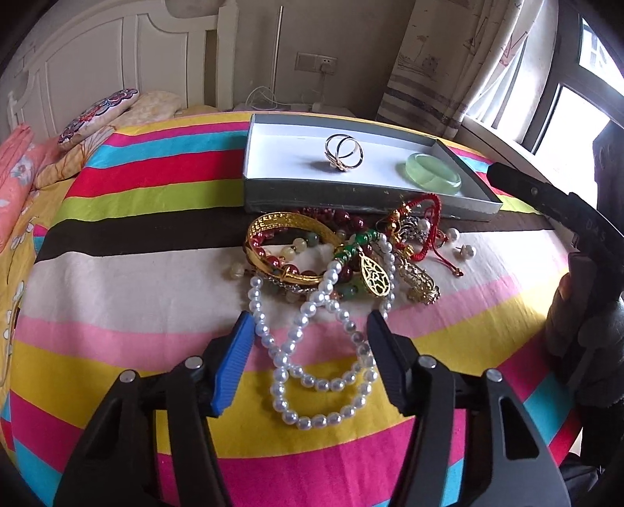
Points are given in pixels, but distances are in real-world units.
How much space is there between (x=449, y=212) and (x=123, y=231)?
12.16 inches

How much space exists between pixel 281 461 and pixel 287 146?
288mm

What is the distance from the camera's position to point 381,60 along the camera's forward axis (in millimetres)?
790

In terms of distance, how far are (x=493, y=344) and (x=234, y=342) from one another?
0.18m

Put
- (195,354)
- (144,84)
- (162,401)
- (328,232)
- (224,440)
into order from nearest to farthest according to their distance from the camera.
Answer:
(162,401) → (224,440) → (195,354) → (328,232) → (144,84)

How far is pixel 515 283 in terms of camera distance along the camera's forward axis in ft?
0.59

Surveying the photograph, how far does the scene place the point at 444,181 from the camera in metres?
0.24

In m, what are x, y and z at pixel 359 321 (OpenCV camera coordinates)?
(0.029, 0.039, 0.138)

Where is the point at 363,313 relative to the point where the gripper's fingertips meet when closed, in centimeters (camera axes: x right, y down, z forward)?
(3.3, 0.0, 1.1)

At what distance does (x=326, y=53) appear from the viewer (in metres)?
0.76

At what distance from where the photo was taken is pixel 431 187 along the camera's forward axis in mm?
246

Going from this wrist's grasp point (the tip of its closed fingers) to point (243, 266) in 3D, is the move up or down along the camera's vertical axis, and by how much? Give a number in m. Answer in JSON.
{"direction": "up", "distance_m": 0.028}

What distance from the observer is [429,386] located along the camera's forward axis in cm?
6.1

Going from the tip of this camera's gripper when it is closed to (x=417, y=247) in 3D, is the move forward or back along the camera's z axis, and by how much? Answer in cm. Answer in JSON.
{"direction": "forward", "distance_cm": 5.7}

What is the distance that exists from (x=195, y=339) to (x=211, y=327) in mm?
12

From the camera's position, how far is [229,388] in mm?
76

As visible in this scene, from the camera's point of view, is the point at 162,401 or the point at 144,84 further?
the point at 144,84

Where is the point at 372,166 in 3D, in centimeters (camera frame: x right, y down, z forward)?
(7.3, -10.6, 26.3)

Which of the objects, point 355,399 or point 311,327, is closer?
point 355,399

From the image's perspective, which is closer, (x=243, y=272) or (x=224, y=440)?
(x=224, y=440)

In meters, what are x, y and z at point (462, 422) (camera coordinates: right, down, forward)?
(0.093, 0.102, 0.098)

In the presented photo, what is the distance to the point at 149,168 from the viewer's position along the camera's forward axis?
0.22 m

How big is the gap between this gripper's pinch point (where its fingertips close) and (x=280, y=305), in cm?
2.0

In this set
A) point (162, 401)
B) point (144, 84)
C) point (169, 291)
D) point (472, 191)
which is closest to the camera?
point (162, 401)

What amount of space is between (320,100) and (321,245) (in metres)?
1.03

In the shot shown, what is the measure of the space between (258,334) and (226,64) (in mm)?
1039

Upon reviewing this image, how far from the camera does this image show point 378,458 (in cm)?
8.6
